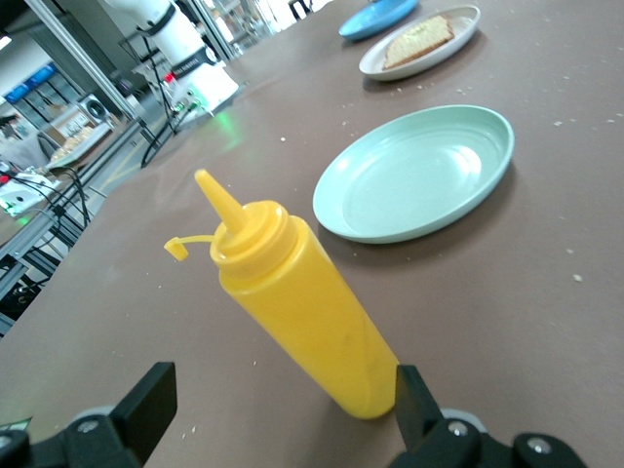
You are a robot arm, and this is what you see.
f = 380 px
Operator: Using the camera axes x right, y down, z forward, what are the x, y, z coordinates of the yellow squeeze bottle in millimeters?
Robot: (-9, 25, 164)
